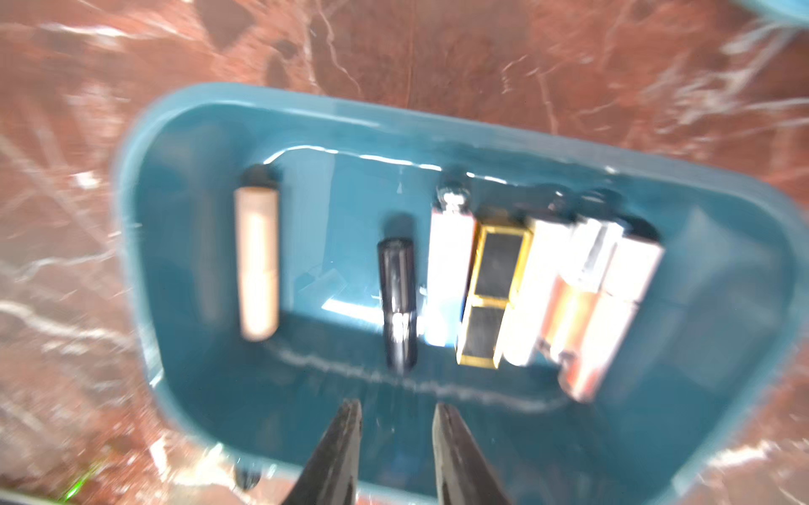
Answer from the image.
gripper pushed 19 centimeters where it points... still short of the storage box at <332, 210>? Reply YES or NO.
NO

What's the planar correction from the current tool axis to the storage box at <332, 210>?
left 3.8 centimeters / up 3.6 centimeters

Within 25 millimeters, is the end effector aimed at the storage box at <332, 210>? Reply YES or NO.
NO

